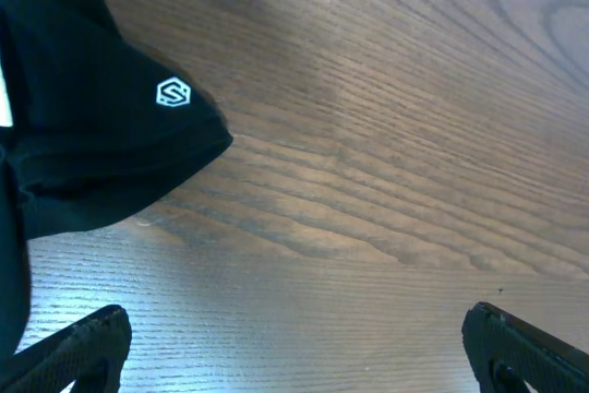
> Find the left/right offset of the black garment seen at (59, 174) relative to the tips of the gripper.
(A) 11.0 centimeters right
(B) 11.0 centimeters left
B
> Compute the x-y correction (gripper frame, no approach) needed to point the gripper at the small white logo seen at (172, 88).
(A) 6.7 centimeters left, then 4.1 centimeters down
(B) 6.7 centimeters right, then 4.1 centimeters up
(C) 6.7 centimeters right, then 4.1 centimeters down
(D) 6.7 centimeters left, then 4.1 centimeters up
D
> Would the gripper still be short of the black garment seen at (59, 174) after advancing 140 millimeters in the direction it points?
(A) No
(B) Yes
A
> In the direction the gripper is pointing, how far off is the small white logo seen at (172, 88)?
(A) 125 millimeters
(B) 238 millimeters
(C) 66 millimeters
A
